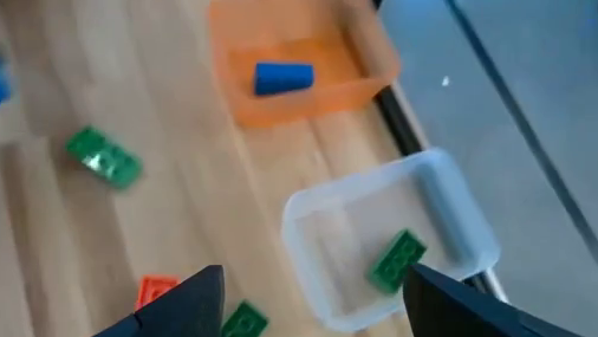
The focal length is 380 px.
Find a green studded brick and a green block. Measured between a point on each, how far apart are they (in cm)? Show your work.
Green studded brick: at (405, 250), depth ≈ 39.5 cm
Green block: at (114, 163), depth ≈ 35.8 cm
Difference across the image ≈ 29.8 cm
Depth difference = 39.5 - 35.8 = 3.7 cm
Total distance = √(difference across the image² + depth difference²) = √(29.8² + 3.7²) = 30.0 cm
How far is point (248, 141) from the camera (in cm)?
41.8
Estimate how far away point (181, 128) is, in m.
0.405
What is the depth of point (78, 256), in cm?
34.3
